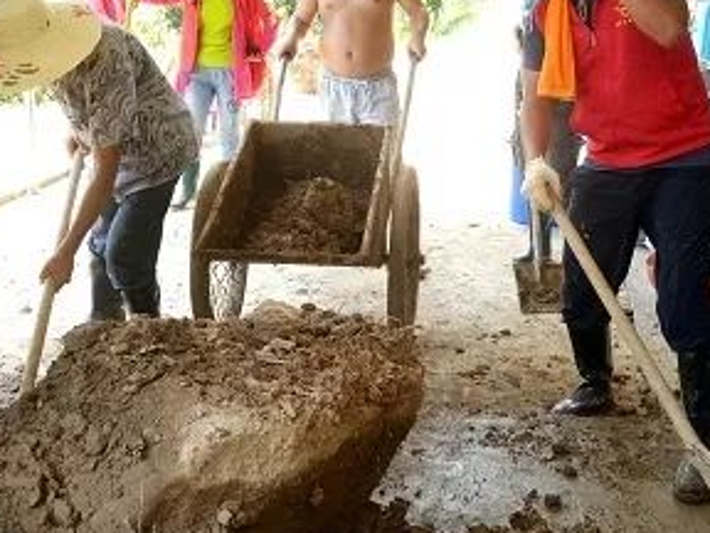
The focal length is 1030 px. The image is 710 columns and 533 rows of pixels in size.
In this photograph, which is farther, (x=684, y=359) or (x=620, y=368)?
(x=620, y=368)

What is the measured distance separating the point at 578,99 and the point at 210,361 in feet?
5.08

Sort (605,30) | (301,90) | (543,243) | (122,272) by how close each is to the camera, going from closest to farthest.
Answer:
(605,30) → (122,272) → (543,243) → (301,90)

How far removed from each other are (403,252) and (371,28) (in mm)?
1846

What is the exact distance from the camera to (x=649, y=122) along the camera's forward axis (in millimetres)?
3329

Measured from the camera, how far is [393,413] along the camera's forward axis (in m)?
2.85

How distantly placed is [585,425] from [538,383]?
17.7 inches

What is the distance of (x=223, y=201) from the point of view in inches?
162

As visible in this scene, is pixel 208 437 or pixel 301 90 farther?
pixel 301 90

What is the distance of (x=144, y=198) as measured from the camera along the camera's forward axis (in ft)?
13.2

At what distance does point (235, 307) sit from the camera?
463cm

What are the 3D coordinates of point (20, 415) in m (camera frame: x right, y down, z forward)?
(-0.92, 0.41, 2.99)

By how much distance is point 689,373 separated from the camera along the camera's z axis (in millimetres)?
3457

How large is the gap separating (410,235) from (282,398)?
83.6 inches

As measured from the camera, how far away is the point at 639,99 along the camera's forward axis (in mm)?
3325

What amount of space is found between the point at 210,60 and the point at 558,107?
263cm

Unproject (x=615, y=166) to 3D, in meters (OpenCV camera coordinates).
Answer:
(0.89, -0.34, 3.46)

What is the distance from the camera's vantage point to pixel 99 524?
2624mm

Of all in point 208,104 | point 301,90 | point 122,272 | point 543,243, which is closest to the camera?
point 122,272

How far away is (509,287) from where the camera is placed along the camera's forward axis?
222 inches

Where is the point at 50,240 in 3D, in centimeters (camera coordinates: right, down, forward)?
(-191, -17, 668)

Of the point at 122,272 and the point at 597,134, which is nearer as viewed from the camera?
the point at 597,134

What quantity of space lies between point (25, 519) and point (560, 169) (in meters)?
3.66
